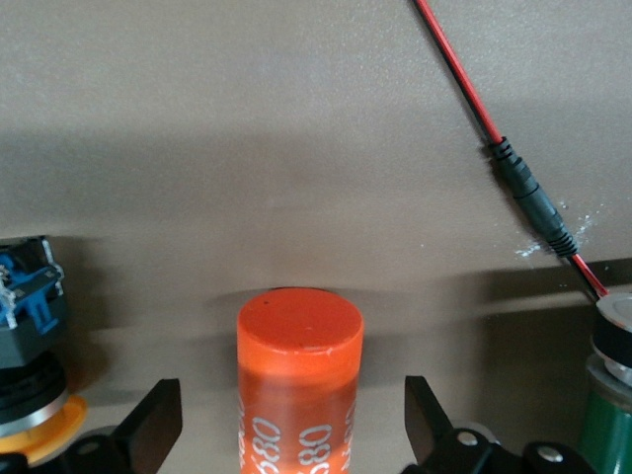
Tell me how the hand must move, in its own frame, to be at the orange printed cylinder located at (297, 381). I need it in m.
0.004 m to the right, 0.021 m up, 0.040 m back
